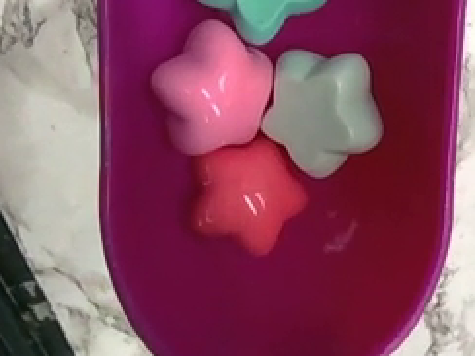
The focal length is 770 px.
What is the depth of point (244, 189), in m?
0.139
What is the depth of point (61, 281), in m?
0.360
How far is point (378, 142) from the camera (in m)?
0.136
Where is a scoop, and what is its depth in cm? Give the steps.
Pixel: (267, 339)
Edges: (113, 280), (435, 280)
Size in pixels = 435 − 113 = 322 px
True size ≈ 5.4 cm
Depth = focal length × true size ÷ size in pixels = 770 × 5.4 ÷ 322 = 12.9 cm
